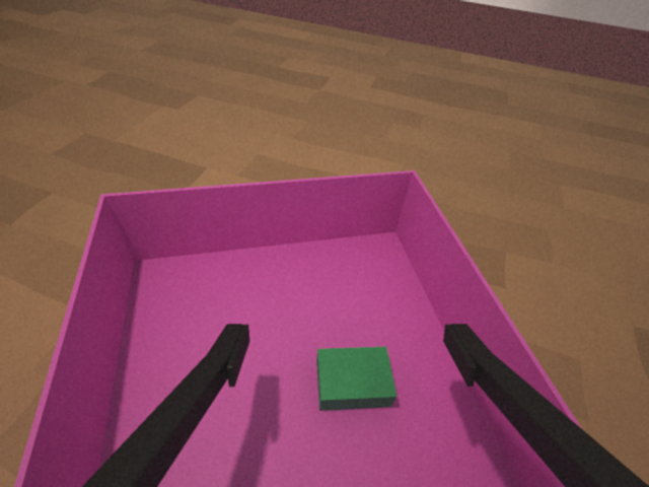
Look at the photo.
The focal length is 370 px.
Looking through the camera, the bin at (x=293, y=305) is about 24 centimeters away.
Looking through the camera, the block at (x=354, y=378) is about 19 centimeters away.
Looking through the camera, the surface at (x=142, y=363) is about 20 centimeters away.
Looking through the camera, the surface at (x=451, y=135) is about 41 centimeters away.
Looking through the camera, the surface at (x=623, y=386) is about 22 centimeters away.
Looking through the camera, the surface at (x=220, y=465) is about 17 centimeters away.
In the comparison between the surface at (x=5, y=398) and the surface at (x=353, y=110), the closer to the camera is the surface at (x=5, y=398).
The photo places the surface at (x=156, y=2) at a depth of 67 centimeters.
